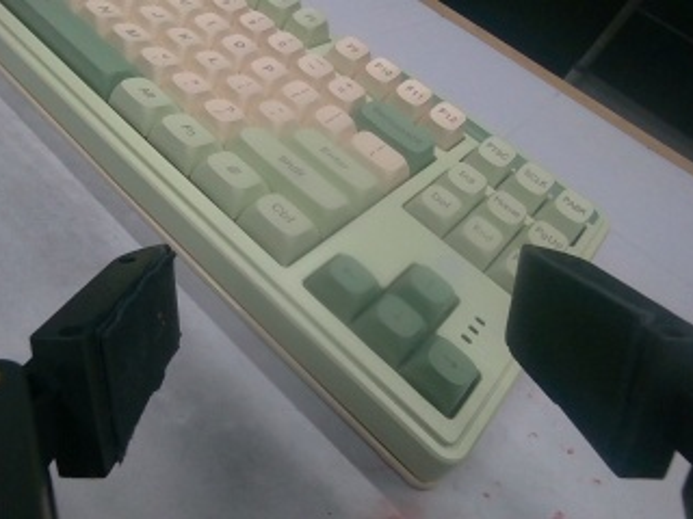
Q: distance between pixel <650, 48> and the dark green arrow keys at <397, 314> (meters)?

Approx. 1.586 m

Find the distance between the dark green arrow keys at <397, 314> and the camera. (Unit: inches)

Approx. 5.5 in

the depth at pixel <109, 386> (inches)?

Approx. 2.6 in

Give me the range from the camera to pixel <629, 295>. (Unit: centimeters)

Approx. 7.9 cm

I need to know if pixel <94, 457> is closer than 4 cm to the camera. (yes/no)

No

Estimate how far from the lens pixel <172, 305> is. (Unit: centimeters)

Approx. 9.2 cm

